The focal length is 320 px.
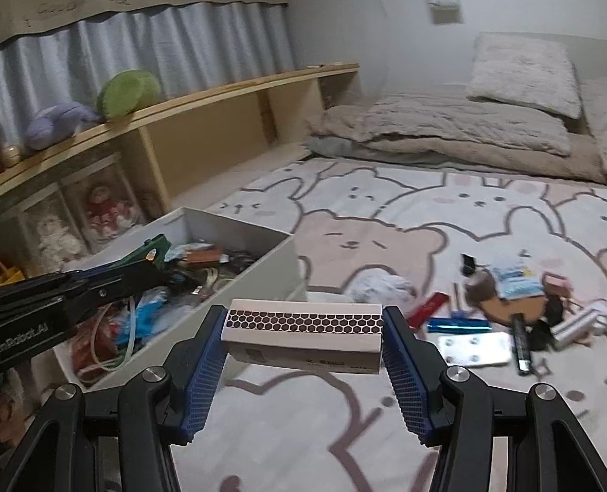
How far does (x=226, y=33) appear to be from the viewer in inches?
41.23

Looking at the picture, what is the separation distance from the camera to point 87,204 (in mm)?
657

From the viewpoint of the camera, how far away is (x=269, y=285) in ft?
1.230

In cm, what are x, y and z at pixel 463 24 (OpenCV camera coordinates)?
(62.4, -85.0, 89.1)

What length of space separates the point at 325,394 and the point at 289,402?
0.129 ft

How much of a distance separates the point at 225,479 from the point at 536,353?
0.350m

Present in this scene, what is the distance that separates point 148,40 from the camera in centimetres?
82.6

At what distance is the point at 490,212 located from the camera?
0.567 meters

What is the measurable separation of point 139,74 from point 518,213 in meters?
0.851

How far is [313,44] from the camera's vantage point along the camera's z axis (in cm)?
131.6

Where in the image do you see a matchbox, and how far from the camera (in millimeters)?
(302,335), 99 millimeters

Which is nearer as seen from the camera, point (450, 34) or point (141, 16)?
point (141, 16)

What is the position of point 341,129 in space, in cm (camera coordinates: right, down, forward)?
(12.8, -38.8, 100.2)

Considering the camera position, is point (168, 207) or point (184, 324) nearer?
point (184, 324)

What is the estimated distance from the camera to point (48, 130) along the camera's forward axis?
410 millimetres

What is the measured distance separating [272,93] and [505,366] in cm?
123.4

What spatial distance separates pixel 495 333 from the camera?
0.324 m

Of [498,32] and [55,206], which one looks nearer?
[55,206]
